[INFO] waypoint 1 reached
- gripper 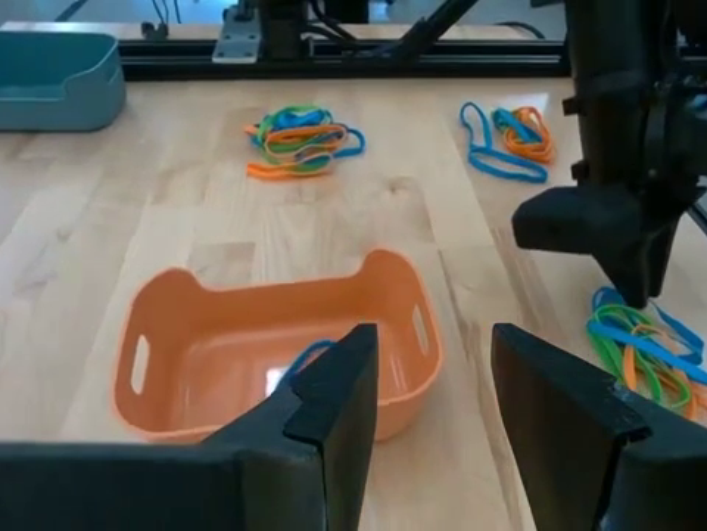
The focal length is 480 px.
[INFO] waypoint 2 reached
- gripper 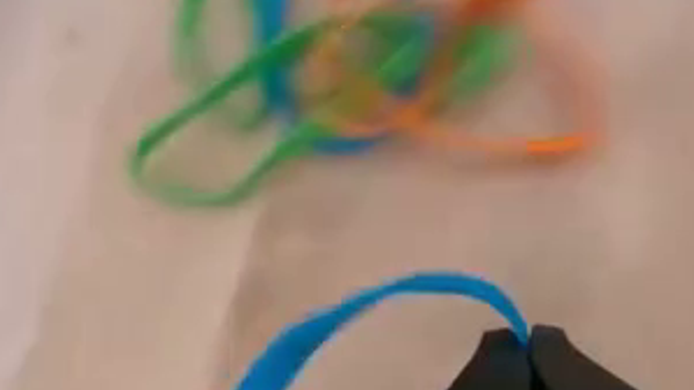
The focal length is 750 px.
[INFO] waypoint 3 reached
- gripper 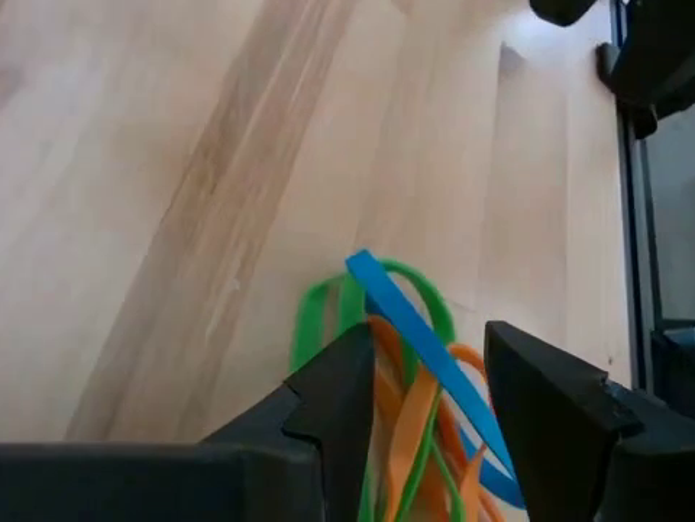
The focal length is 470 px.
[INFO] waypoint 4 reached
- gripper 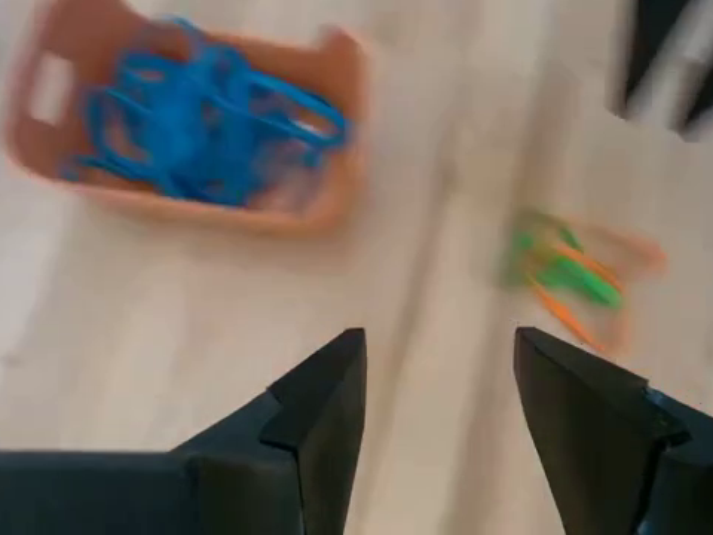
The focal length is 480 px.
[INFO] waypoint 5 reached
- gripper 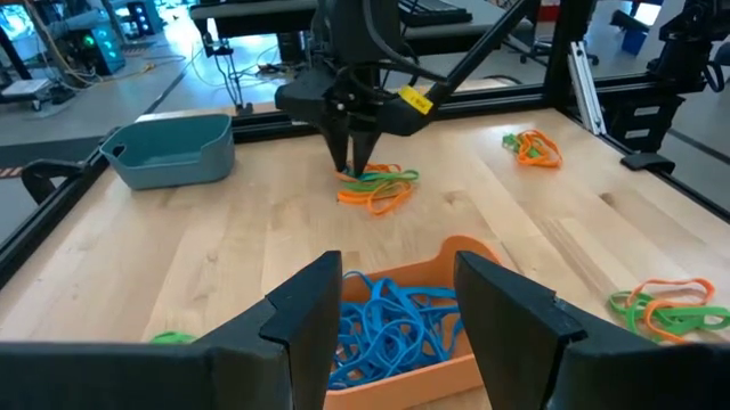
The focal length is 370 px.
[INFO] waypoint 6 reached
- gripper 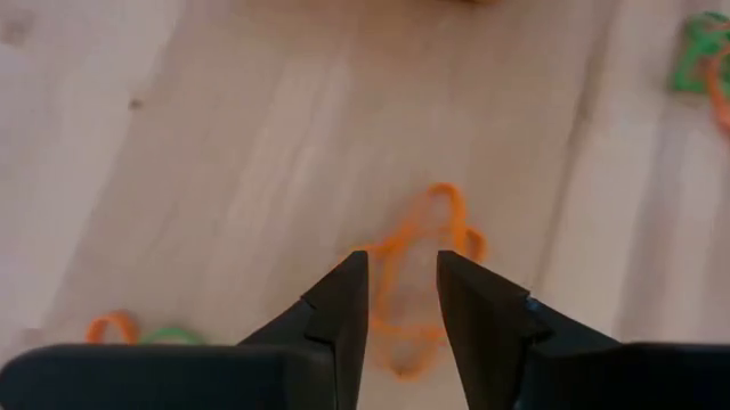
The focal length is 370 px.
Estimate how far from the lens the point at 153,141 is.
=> Estimated at 0.146 metres.
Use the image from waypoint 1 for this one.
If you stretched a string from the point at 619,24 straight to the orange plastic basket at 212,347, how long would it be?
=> approx 0.292 metres
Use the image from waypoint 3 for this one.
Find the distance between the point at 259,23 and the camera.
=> Maybe 0.134 metres.
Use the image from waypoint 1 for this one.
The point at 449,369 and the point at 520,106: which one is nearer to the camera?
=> The closer one is the point at 449,369.
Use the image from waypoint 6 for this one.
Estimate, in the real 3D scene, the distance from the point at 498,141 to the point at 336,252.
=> The distance is about 0.092 metres.
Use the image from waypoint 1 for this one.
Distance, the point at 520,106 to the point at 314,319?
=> roughly 0.375 metres
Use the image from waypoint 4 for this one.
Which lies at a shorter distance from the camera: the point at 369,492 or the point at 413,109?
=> The nearer one is the point at 369,492.
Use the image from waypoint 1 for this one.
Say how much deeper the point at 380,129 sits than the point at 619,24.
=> It's 0.257 metres farther away.
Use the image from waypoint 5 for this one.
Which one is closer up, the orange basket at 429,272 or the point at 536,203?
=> It looks like the orange basket at 429,272 is nearer.
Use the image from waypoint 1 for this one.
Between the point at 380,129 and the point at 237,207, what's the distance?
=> The distance is about 0.178 metres.
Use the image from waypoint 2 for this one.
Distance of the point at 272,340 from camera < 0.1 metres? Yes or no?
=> No
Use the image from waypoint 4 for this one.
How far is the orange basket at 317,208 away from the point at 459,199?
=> Best guess: 0.083 metres.
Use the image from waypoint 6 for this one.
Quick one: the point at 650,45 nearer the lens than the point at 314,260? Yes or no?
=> No
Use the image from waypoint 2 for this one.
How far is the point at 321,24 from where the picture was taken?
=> 0.185 metres, roughly.
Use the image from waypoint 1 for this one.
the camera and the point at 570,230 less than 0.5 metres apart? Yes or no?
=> Yes
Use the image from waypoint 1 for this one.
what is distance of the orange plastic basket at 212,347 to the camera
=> It's about 0.300 metres away.
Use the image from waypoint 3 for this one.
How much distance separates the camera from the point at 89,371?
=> It's about 0.090 metres away.
